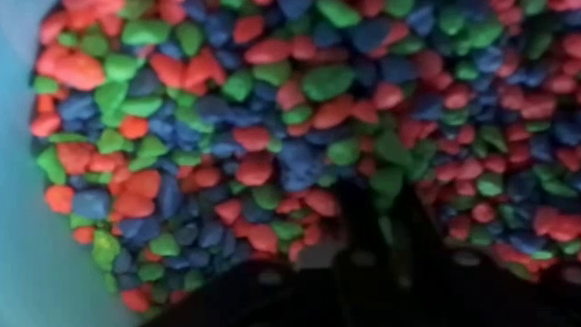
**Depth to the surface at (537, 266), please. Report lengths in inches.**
7.0 in

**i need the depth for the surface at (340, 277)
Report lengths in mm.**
121 mm

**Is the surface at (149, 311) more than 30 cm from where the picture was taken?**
No

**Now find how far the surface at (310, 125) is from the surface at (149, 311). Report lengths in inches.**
3.1 in

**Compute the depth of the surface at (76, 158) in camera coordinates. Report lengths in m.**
0.149 m

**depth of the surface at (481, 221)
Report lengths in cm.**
17.5 cm

